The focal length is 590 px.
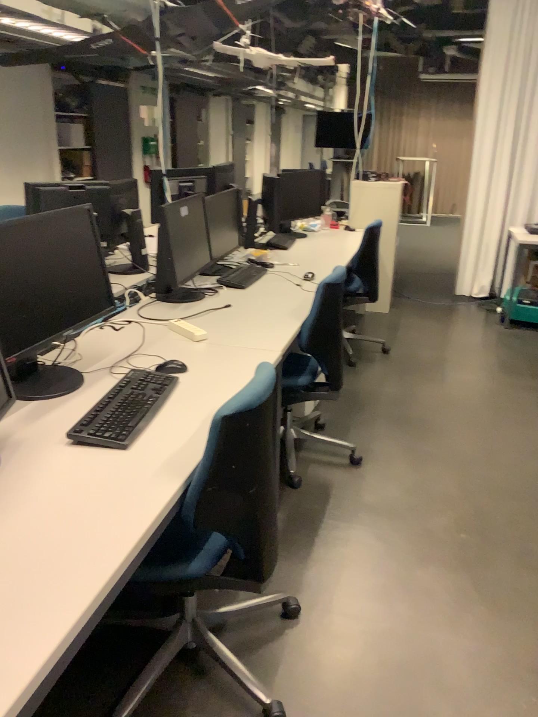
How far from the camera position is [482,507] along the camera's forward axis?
254 centimetres

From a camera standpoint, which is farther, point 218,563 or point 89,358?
point 89,358

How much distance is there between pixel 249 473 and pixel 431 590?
100cm

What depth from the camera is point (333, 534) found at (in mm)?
2344

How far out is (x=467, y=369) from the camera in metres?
4.02

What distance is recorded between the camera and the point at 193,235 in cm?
300

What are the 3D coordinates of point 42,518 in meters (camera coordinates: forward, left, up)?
(1.23, 0.47, -0.35)

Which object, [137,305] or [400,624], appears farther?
[137,305]

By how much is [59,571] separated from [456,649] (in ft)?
4.35

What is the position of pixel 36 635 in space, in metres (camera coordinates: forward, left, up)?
(0.94, 0.37, -0.45)

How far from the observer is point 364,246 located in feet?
13.8

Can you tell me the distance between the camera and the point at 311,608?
77.8 inches

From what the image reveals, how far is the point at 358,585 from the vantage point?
81.7 inches

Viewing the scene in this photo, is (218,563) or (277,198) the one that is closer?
(218,563)

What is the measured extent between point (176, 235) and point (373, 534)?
1664 mm

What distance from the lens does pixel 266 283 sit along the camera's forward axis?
3.17m

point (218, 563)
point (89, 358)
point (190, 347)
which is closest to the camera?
point (218, 563)

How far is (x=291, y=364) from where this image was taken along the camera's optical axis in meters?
2.61

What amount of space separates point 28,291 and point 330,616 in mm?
1389

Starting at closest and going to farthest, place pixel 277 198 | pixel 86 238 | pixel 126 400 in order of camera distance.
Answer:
pixel 126 400 → pixel 86 238 → pixel 277 198

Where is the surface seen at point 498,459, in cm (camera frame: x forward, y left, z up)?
(292, -114, -54)

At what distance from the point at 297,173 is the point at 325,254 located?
3.86 ft

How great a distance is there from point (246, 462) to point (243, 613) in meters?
0.74
